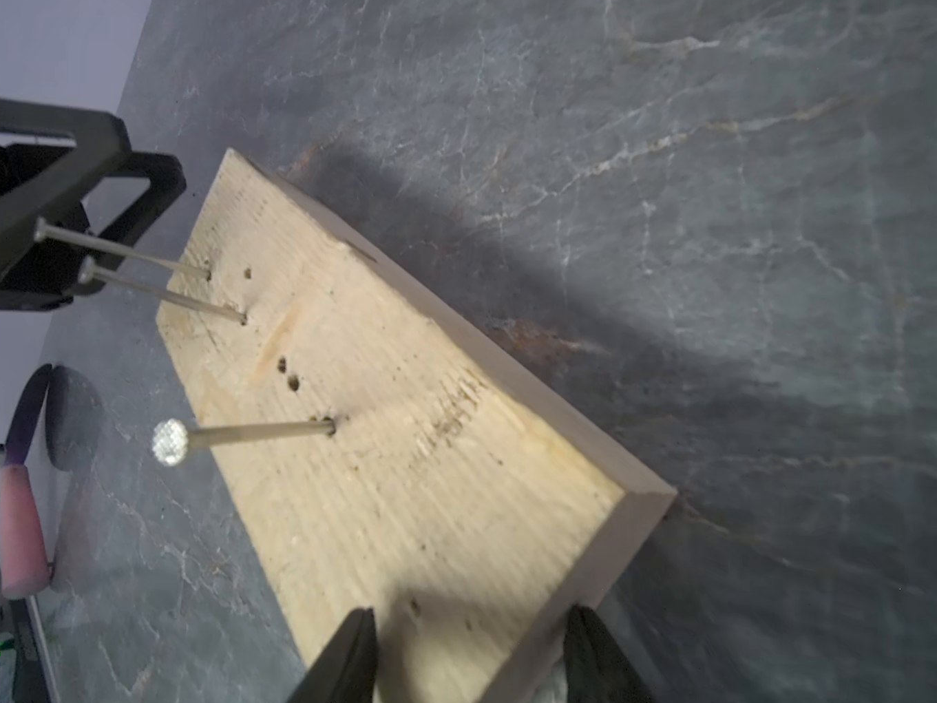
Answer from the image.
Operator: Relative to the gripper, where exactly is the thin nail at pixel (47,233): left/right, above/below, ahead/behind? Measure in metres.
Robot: left 0.146 / up 0.058 / forward 0.099
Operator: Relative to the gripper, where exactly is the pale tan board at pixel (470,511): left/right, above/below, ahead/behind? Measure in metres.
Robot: right 0.000 / up 0.026 / forward 0.006
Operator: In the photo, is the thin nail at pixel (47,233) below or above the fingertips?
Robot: above
